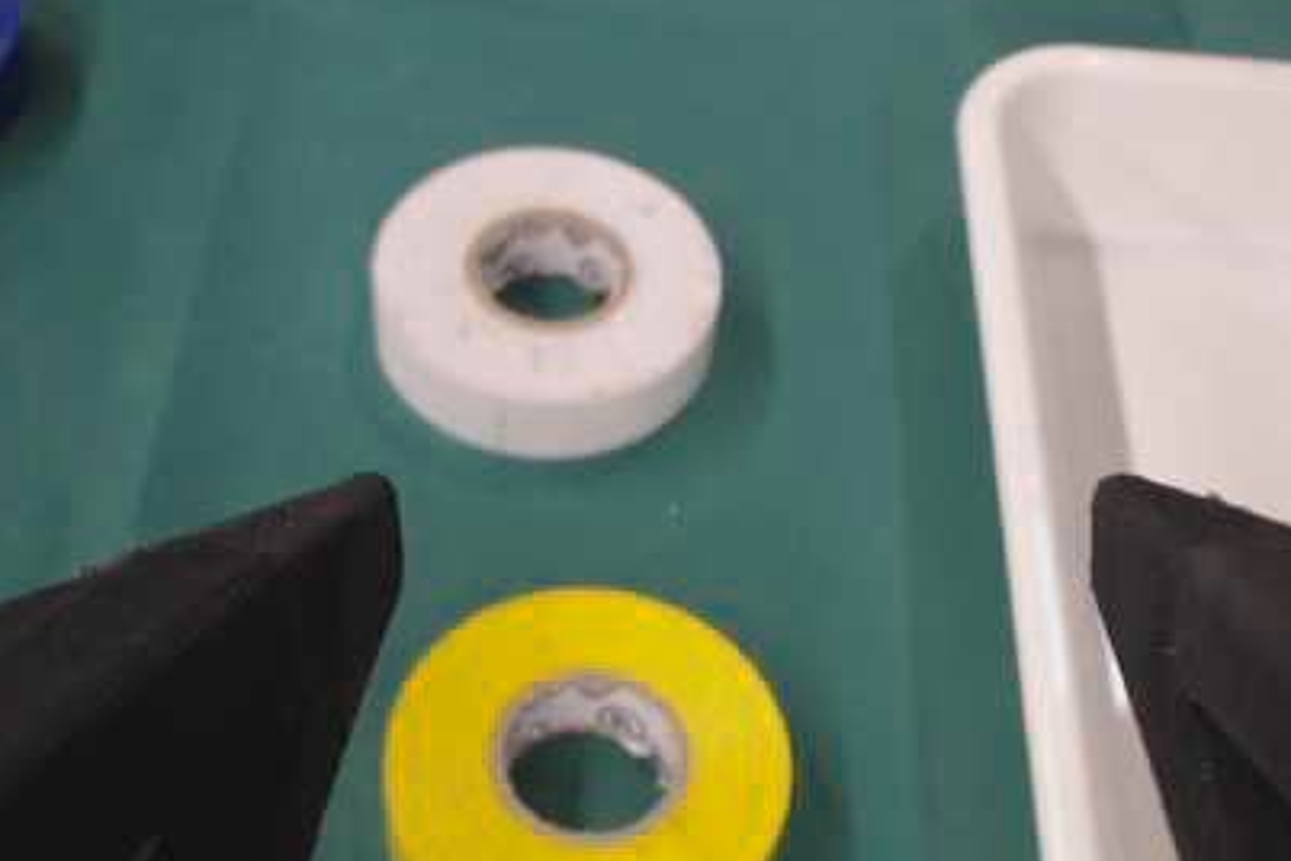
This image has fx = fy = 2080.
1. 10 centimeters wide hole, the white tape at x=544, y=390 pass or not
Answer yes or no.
Yes
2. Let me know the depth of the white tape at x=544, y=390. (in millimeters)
Roughly 420 millimeters
